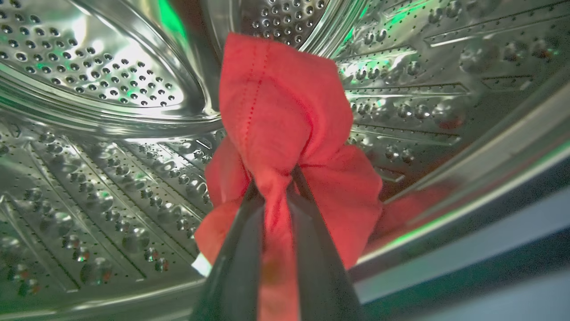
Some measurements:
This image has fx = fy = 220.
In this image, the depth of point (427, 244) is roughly 110 mm.
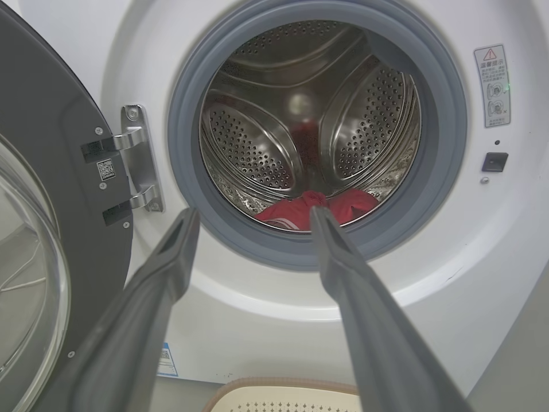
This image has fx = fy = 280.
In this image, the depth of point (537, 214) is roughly 324 mm.
